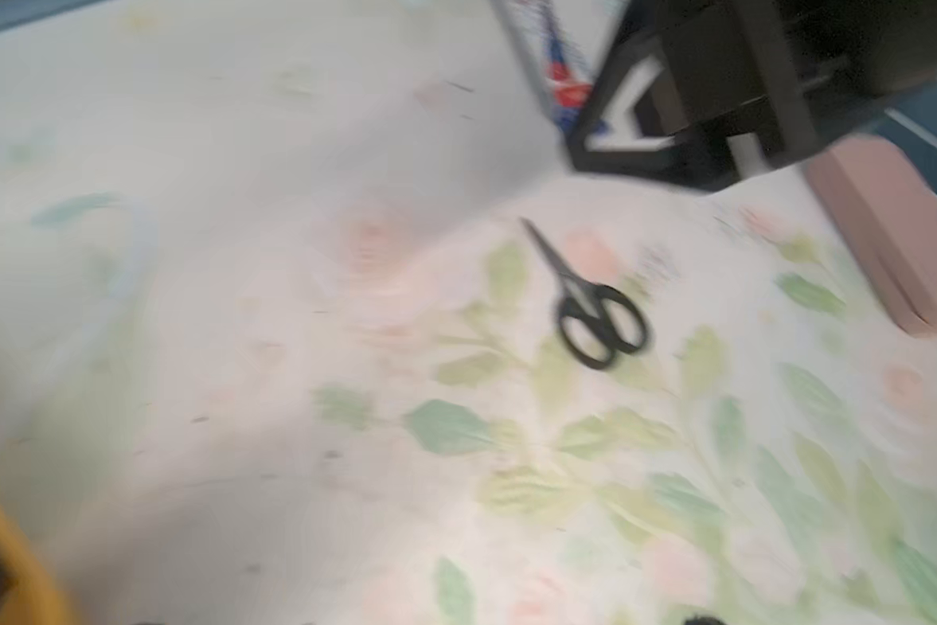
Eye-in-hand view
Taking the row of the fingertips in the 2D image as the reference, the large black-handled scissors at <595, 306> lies above it.
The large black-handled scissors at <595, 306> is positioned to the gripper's right.
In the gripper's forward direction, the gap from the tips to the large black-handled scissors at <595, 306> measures 24.8 centimetres.
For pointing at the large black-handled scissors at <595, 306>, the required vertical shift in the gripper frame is down.
